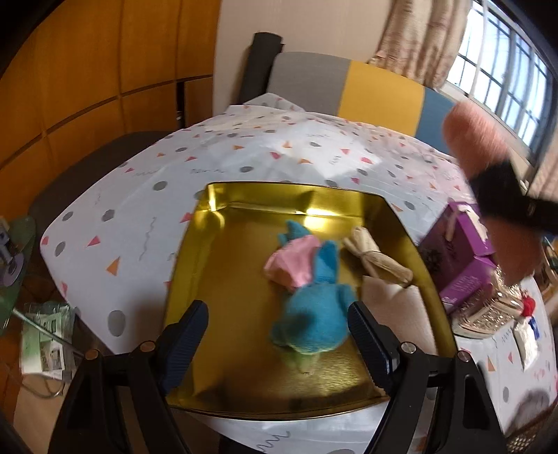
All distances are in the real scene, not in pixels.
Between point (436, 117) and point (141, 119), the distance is 141.4 cm.
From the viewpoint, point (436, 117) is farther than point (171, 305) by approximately 50.4 cm.
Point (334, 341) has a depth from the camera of 15.3 cm.
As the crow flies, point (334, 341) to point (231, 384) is 10.1 cm.
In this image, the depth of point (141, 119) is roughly 75.1 cm.
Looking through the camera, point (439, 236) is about 22.4 cm away.
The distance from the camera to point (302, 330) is 15.8 cm.
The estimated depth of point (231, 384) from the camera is 16.2 cm.
